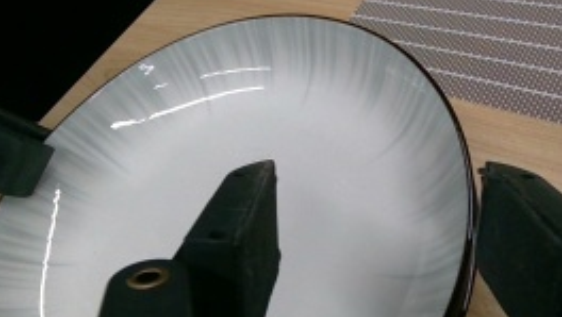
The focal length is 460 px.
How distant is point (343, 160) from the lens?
0.183 metres

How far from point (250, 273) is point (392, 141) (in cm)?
10.5

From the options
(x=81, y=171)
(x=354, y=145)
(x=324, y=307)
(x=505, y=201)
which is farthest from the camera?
(x=81, y=171)

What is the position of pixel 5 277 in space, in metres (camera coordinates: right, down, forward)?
(-0.103, 0.045, 0.186)

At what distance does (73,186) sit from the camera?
20.6 centimetres

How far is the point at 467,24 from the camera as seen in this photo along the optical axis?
0.215 m

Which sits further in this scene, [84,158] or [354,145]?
[84,158]

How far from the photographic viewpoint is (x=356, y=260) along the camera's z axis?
160 mm

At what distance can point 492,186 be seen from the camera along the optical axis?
0.088 meters

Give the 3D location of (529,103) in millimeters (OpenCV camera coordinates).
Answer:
(100, -23, 177)

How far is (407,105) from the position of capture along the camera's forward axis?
162mm

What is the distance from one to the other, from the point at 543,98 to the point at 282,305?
13.1 centimetres

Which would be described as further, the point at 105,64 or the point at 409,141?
the point at 105,64

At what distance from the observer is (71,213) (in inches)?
8.01

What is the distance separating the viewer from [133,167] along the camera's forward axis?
21.1 centimetres

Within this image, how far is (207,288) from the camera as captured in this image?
7.4 centimetres

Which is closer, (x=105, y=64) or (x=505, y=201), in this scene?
(x=505, y=201)

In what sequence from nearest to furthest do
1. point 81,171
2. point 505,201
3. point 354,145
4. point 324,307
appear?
point 505,201 → point 324,307 → point 354,145 → point 81,171

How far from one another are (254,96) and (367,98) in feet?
0.181

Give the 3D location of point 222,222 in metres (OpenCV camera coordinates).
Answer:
(-0.009, 0.011, 0.079)

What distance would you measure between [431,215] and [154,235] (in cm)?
11.7

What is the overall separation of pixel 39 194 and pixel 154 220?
0.152 ft
